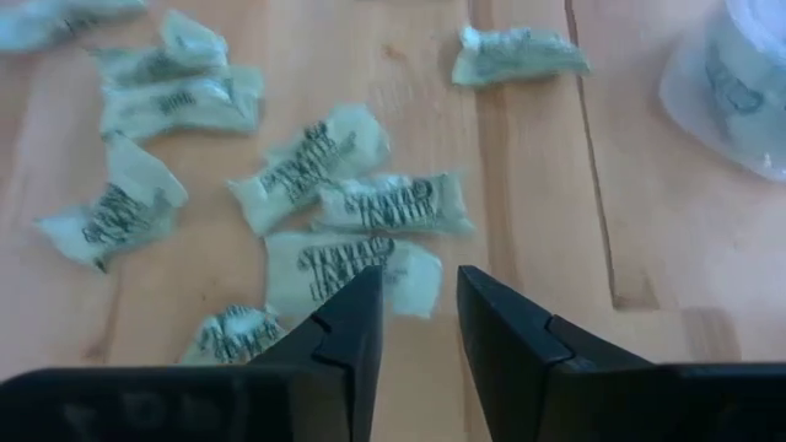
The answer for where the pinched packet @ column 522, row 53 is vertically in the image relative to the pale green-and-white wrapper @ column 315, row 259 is up.
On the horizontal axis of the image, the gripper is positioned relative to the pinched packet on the left.
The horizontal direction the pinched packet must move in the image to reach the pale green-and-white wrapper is left.
